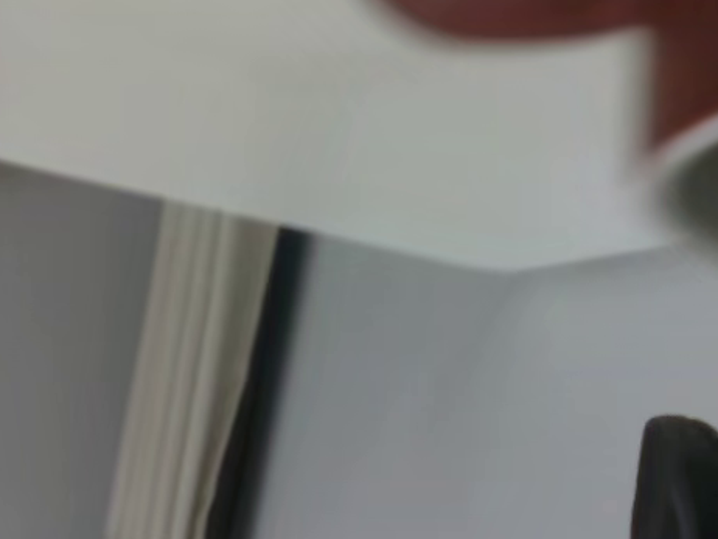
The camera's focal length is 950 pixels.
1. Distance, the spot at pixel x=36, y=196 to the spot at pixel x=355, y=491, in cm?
approximately 83.7 centimeters
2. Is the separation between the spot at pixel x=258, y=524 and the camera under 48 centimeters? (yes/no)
no
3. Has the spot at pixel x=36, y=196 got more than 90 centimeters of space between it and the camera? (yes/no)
yes
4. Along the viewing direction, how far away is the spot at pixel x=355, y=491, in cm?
approximately 86.8 centimeters
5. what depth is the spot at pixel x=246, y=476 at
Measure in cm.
approximately 116.4 centimeters
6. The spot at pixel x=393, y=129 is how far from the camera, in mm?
approximately 407 millimeters
